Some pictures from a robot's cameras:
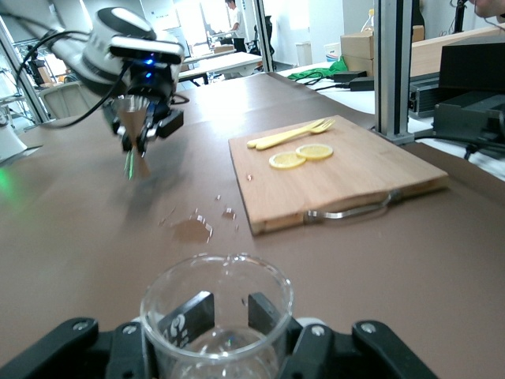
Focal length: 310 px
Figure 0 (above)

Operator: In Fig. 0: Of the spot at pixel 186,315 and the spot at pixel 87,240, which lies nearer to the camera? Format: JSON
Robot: {"value": "spot at pixel 186,315"}
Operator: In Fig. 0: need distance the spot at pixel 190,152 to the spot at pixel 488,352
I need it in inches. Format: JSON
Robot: {"value_in": 22.7}
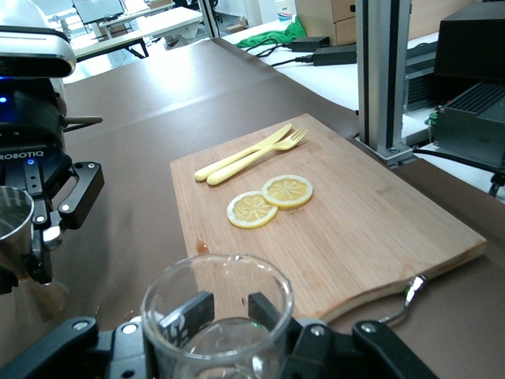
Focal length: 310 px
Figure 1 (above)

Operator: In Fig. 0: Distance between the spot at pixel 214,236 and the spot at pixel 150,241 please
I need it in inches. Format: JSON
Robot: {"value_in": 3.3}
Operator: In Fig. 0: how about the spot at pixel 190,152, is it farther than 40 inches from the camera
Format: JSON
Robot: {"value": false}
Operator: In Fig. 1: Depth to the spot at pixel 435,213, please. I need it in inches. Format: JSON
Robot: {"value_in": 11.1}
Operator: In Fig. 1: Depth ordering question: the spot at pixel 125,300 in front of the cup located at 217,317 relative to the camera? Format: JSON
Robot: {"value": false}
